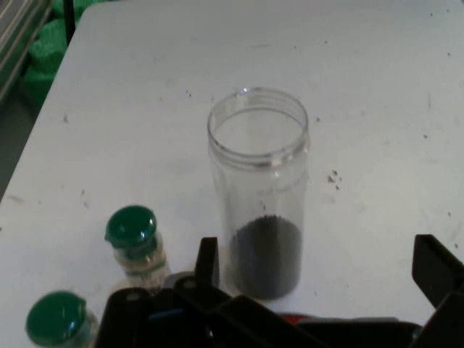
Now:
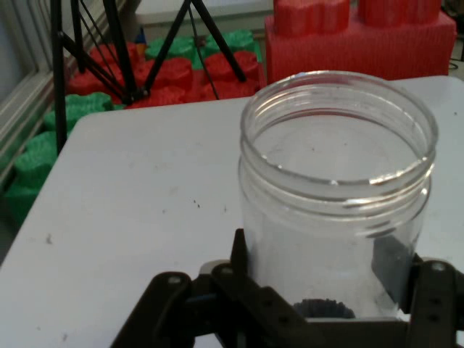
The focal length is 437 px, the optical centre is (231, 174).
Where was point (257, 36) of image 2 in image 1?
out of view
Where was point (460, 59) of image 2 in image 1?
out of view
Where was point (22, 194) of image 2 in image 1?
[38, 79]
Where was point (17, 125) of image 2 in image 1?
[28, 12]
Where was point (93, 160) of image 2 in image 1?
[99, 50]
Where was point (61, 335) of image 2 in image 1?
[80, 190]
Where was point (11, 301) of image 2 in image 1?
[39, 165]
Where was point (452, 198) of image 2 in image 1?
[406, 95]
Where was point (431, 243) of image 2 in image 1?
[377, 132]
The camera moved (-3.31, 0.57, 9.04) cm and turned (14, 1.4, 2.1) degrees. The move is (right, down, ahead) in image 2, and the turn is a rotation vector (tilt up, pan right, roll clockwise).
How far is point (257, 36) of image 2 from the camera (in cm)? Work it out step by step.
In image 1: out of view, so can't triangulate
Estimated depth ≈ 121.0 cm
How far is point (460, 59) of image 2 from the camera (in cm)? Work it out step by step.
In image 1: out of view, so can't triangulate
Estimated depth ≈ 217.0 cm
